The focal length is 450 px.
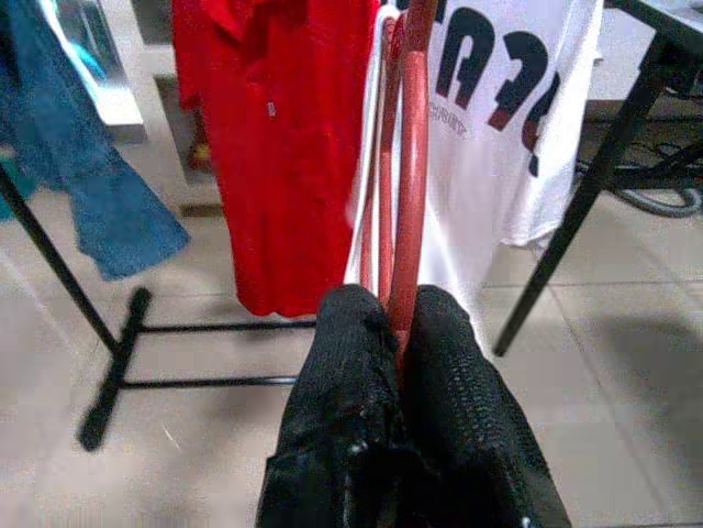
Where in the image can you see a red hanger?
(412, 144)

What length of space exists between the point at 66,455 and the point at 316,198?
2.281 ft

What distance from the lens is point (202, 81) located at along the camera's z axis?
571mm

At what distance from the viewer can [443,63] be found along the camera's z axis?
50.2cm

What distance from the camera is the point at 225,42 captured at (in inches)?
19.46

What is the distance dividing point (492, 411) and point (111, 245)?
47.7 centimetres

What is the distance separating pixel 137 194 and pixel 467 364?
17.93 inches

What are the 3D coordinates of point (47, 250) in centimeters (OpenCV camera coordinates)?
(-48.9, -1.4, 70.3)

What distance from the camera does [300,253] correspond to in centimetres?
66.3

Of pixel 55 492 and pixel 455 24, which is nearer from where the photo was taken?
pixel 455 24

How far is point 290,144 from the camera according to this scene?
1.735 feet

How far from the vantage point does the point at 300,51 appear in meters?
0.437

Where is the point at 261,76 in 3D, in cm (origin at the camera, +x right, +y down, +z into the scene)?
(-10.2, -20.6, 49.7)

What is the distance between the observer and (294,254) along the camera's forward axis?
26.51 inches

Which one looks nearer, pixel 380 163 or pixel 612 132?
pixel 380 163

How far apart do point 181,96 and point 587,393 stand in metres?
0.927

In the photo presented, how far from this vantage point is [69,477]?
0.776 meters

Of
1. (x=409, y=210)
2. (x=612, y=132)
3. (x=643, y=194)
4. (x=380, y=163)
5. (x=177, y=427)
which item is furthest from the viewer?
(x=643, y=194)
